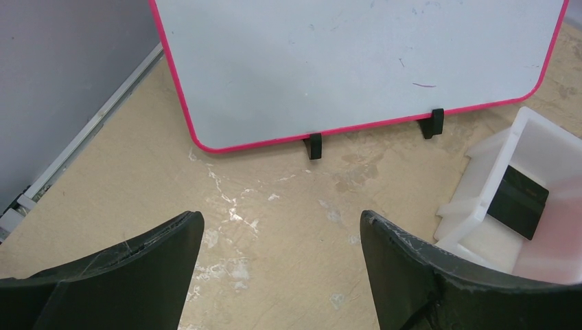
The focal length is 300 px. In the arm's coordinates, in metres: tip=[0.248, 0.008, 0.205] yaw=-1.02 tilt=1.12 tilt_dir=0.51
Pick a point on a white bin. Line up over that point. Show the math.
White bin: at (534, 147)
Where the gripper would land: (273, 238)
Error right in the picture ≈ 0.286 m
Error up in the picture ≈ 0.098 m
Picture right, in the arm's axes = (cos(yaw), sin(yaw)) = (cos(-1.02), sin(-1.02)) = (0.523, -0.852)
Picture up, in the arm's axes = (-sin(yaw), cos(yaw)) = (0.852, 0.523)
Move = error right · picture right + error up · picture up = 0.286 · (0.523, -0.852) + 0.098 · (0.852, 0.523) = (0.233, -0.192) m
Goal = tip + move = (0.248, 0.008) + (0.233, -0.192) = (0.481, -0.184) m
Length of the move = √(0.233² + (-0.192)²) = 0.302 m
Lined up already (within 0.02 m)? 0.302 ≥ 0.02, so no
